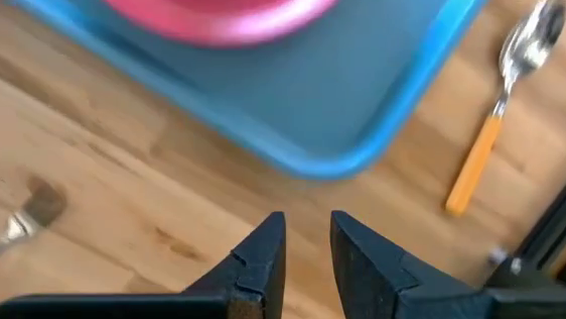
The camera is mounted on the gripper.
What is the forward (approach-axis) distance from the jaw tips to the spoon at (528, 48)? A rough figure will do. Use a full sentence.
In the gripper's forward direction, the gap from the tips to the spoon at (528, 48) measures 21 centimetres.
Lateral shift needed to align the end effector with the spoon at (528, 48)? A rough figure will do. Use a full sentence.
The arm's lateral step to align the jaws with the spoon at (528, 48) is 21 centimetres to the right.
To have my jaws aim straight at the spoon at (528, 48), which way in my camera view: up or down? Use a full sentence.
To be aimed dead at the spoon at (528, 48), I should move in my camera view up.
